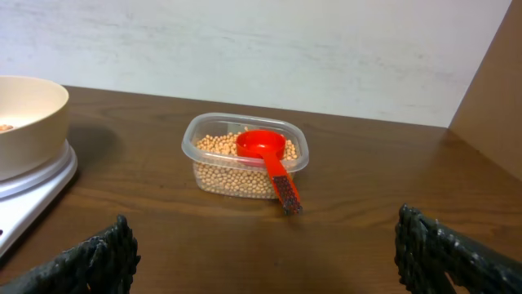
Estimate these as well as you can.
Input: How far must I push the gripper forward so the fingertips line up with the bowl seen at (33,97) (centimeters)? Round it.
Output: 26 centimeters.
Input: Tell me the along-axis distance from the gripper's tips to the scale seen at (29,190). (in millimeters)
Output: 161 millimeters.
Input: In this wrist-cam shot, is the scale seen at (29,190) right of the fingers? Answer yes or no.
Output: No.
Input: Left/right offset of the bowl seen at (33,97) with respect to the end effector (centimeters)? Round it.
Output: Left 29 centimeters.
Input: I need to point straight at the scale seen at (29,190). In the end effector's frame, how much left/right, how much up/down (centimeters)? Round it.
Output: Left 25 centimeters, down 9 centimeters.
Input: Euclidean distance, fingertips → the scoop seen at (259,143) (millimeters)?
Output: 266 millimeters.
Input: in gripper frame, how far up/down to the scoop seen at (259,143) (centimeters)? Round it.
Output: Down 7 centimeters.
